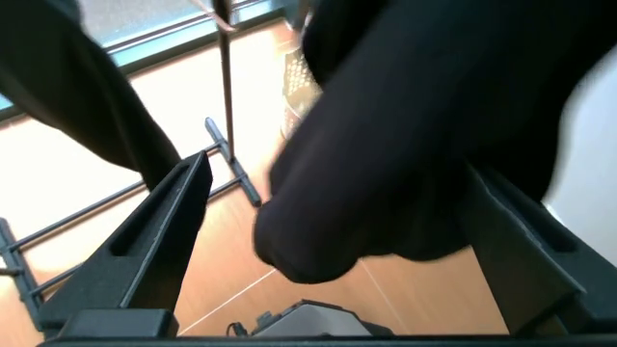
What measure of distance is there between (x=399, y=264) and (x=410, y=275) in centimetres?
6.0

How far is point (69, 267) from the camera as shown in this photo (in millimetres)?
1034

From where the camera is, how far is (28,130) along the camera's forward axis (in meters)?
1.153

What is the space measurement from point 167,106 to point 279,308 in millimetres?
920

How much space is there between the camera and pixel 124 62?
4.055 ft

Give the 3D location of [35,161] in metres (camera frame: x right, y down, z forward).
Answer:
(-1.000, -0.049, 1.137)

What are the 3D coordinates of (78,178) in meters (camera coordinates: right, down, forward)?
(-0.846, 0.016, 1.148)

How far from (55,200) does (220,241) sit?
606 millimetres

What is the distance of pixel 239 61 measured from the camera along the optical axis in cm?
141.7

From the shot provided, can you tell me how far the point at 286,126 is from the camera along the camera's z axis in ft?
3.939

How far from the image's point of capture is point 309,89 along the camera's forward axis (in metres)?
1.309

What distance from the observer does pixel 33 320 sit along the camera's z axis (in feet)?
3.123

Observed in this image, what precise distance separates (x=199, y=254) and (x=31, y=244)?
0.546 m

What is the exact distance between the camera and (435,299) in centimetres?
121.6

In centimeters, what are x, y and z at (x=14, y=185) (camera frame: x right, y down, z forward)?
(-103.2, 3.9, 109.2)

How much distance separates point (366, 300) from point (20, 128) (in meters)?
1.447

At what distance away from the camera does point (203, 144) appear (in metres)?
1.259

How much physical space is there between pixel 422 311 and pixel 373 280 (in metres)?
0.225
